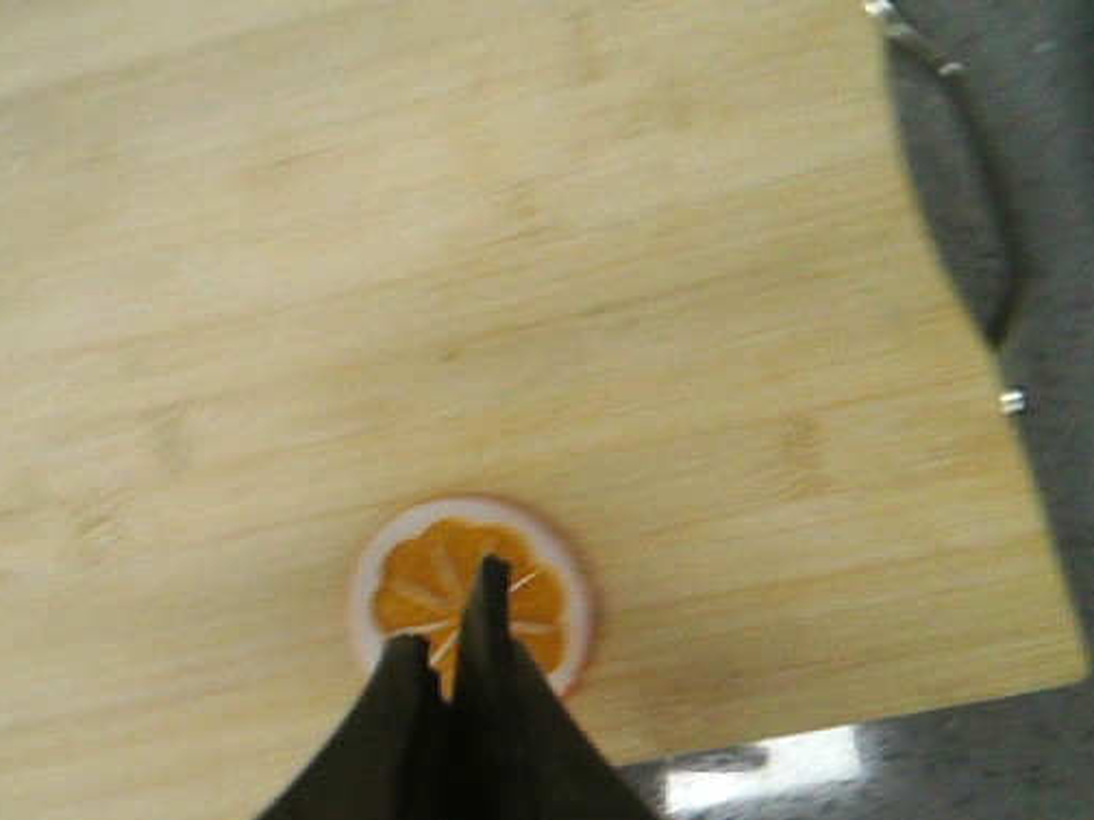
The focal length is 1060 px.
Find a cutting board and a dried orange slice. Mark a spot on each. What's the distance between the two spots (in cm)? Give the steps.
Cutting board: at (157, 294), depth ~ 27.4 cm
Dried orange slice: at (414, 575), depth ~ 25.5 cm
Gap across the image ~ 9.7 cm
Depth gap = 27.4 - 25.5 = 1.9 cm
Total distance = sqrt(gap across the image**2 + depth gap**2) = sqrt(9.7**2 + 1.9**2) = 9.9 cm
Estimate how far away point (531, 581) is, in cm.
25.1
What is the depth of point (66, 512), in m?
0.271
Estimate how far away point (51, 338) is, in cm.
27.6
